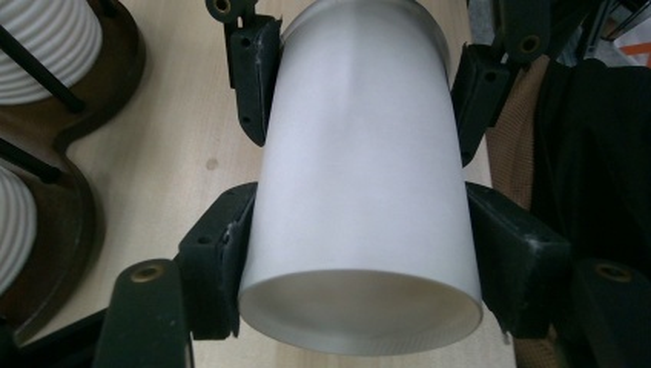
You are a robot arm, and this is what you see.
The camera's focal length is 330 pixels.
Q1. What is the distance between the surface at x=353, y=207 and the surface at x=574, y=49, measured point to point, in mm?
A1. 1383

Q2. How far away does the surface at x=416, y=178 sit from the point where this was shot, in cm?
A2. 6.6

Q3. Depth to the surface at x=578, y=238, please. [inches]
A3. 8.9

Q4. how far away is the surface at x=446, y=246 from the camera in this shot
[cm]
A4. 6.1

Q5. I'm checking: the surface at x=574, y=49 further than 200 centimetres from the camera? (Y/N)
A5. N

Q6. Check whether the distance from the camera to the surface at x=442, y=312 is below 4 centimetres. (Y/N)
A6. N

